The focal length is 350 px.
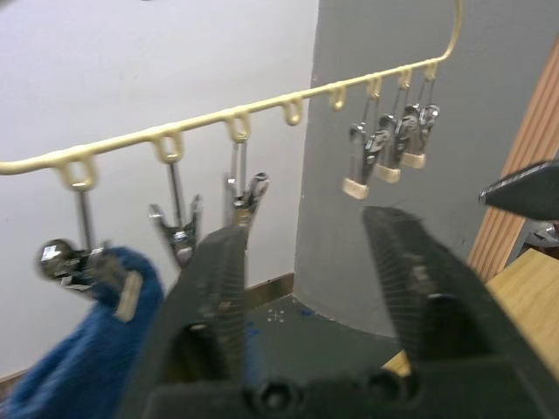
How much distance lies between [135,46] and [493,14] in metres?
0.698

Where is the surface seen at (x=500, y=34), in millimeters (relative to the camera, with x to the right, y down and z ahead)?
(407, -323, 629)

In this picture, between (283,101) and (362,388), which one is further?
(283,101)

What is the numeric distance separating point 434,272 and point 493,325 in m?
0.014

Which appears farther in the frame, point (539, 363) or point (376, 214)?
point (376, 214)

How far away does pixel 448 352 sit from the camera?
0.232 ft

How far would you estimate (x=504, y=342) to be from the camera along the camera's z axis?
5.9 cm

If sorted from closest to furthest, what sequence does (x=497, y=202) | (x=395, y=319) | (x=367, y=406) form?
(x=367, y=406)
(x=395, y=319)
(x=497, y=202)

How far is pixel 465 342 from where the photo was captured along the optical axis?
0.066 meters

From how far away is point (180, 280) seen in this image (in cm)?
7.8

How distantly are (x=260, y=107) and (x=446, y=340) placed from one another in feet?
0.473

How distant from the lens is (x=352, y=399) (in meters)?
0.051

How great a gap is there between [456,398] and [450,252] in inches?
1.40

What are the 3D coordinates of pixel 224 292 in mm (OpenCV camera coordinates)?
(-12, 18, 73)

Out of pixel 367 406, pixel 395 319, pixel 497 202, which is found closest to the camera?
pixel 367 406

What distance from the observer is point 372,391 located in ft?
0.175

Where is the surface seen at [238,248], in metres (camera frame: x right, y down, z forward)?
(-0.011, 0.010, 0.090)

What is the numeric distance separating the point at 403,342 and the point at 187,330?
0.154 feet

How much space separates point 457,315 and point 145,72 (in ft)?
2.688

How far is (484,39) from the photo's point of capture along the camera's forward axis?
642 mm

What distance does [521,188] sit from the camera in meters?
0.155

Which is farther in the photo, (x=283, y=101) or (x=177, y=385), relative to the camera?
(x=283, y=101)

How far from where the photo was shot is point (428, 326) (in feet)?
0.229
